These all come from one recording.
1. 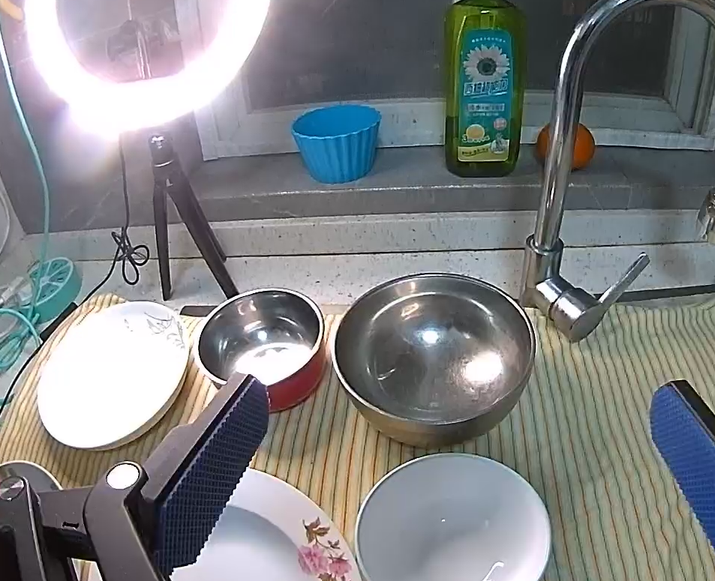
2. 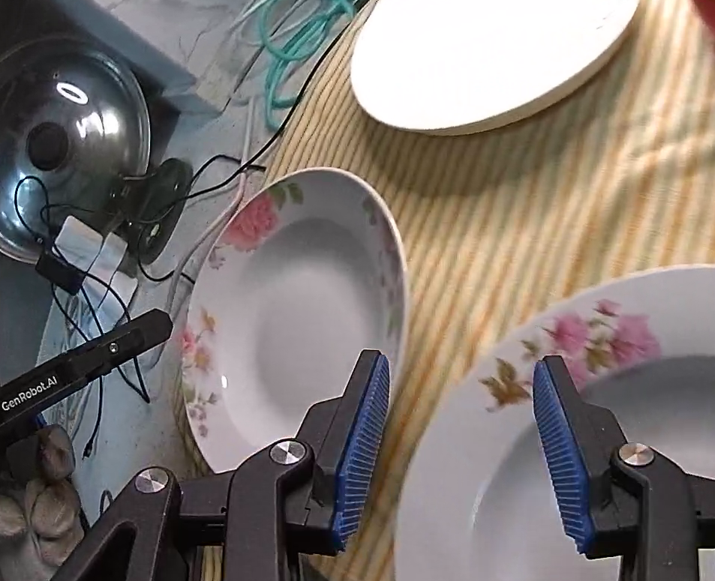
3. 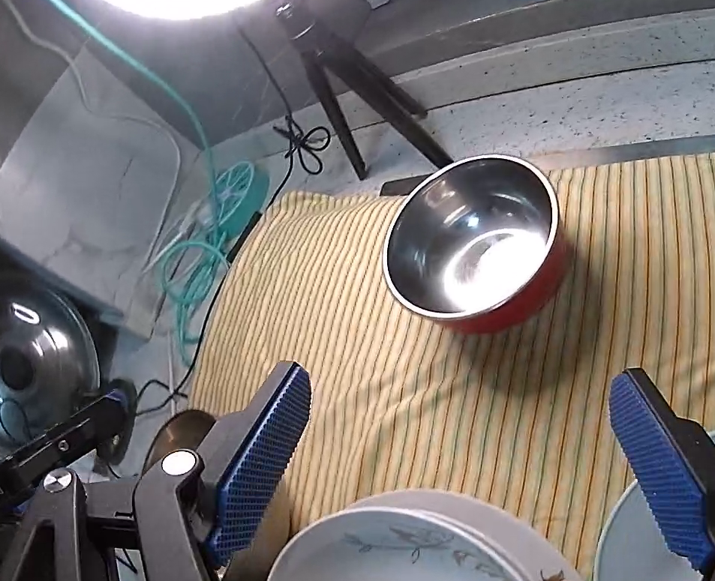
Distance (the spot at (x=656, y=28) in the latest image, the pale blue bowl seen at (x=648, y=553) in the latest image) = 377 millimeters
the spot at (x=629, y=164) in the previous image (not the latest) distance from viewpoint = 171 millimeters
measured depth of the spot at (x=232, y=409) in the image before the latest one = 269 millimeters
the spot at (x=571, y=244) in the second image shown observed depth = 181 millimeters
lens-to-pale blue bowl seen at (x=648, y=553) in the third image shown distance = 140 millimeters
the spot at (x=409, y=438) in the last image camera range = 281 millimeters
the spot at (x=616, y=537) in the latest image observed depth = 142 millimeters
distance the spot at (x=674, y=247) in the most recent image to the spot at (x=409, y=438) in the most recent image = 199 millimeters
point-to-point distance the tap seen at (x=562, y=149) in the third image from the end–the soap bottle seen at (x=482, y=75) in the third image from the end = 168 millimeters
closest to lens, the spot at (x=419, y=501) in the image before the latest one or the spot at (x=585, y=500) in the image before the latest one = The spot at (x=585, y=500) in the image before the latest one
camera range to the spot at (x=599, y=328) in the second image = 143 millimeters
